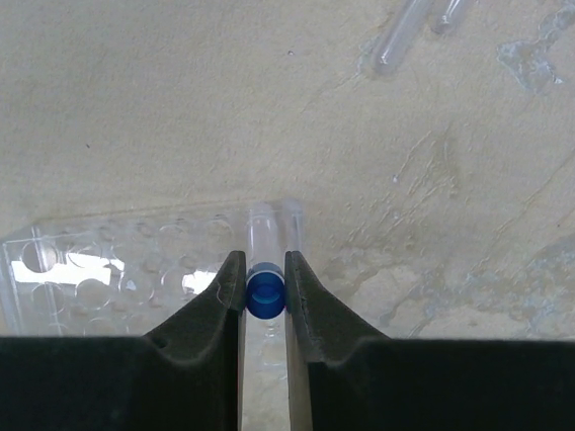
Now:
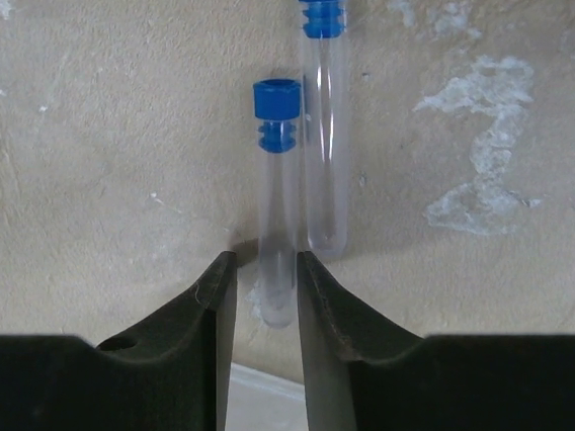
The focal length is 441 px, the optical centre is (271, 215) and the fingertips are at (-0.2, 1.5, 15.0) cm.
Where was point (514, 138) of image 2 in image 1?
[566, 27]
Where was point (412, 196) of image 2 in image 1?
[497, 32]
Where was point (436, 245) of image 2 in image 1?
[494, 78]
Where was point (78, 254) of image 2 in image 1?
out of view
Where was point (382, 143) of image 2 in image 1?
out of view
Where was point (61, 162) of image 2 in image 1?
out of view
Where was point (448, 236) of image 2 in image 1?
[503, 75]
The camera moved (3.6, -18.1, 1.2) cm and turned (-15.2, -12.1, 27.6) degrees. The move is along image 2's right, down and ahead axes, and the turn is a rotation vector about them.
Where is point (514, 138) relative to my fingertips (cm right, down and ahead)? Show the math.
Match in image 1: (566, 27)
Lens distortion: small
With the camera's turn undone = (566, 27) rotated by (15.2, 12.1, -27.6) degrees = (600, -397)
Shift in y = -397 - 138 = -535 px
Pixels from centre = -397 - 215 = -612 px
Depth = (focal length × move down - pixels from centre × move ahead) / shift = (441 × (-18.1) - (-612) × 1.2) / (-535) = (-7982.1 - (-734.4)) / (-535) = -7247.7 / (-535) = 13.5 cm
Right of the camera = (x - centre x) × depth / focal length = (514 - 271) × 13.5 / 441 = 7.4 cm
Down from the camera = (y - centre y) × depth / focal length = (138 - 215) × 13.5 / 441 = -2.4 cm
Offset = (right, down, depth) - fingertips = (7.4, -2.4, 13.5) - (-0.2, 1.5, 15.0) = (7.6, -3.9, -1.5) cm
Would closing now pinch that exact spot? no
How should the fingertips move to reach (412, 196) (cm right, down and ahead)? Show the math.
Match in image 1: (497, 32)
Lens distortion: small
With the camera's turn undone = (497, 32) rotated by (15.2, 12.1, -27.6) degrees = (502, -314)
Shift in y = -314 - 196 = -510 px
Pixels from centre = -314 - 215 = -529 px
Depth = (focal length × move down - pixels from centre × move ahead) / shift = (441 × (-18.1) - (-529) × 1.2) / (-510) = (-7982.1 - (-634.8)) / (-510) = -7347.3 / (-510) = 14.4 cm
Right of the camera = (x - centre x) × depth / focal length = (412 - 271) × 14.4 / 441 = 4.6 cm
Down from the camera = (y - centre y) × depth / focal length = (196 - 215) × 14.4 / 441 = -0.6 cm
Offset = (right, down, depth) - fingertips = (4.6, -0.6, 14.4) - (-0.2, 1.5, 15.0) = (4.8, -2.1, -0.6) cm
Would closing now pinch that exact spot? maybe
